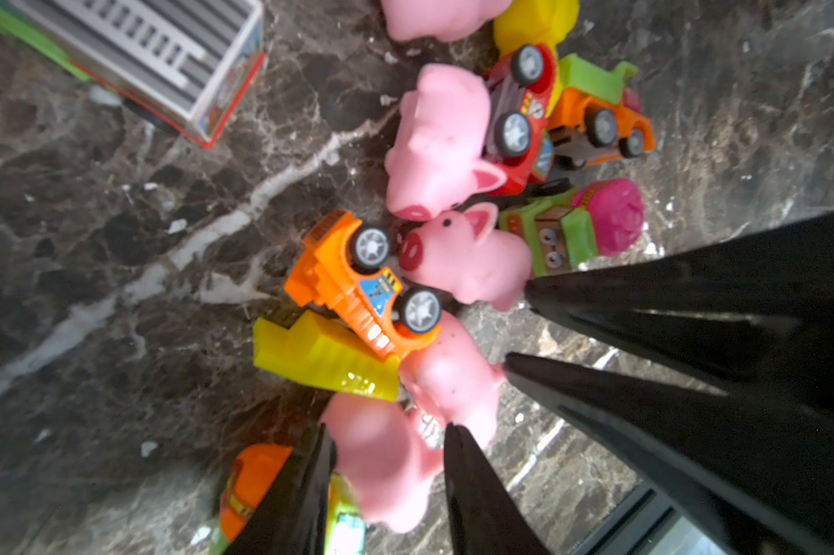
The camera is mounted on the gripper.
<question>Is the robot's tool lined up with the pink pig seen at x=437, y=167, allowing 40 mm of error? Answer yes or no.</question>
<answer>no</answer>
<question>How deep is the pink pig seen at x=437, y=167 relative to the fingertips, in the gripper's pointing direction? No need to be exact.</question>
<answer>3 cm or so.</answer>
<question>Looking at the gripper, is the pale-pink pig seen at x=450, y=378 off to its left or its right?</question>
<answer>Confirmed: right.</answer>
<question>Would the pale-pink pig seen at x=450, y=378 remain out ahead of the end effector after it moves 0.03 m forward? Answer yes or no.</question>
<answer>no</answer>
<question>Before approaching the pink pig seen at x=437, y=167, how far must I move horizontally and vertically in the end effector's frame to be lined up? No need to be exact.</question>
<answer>Move 1 cm to the right and 7 cm up.</answer>
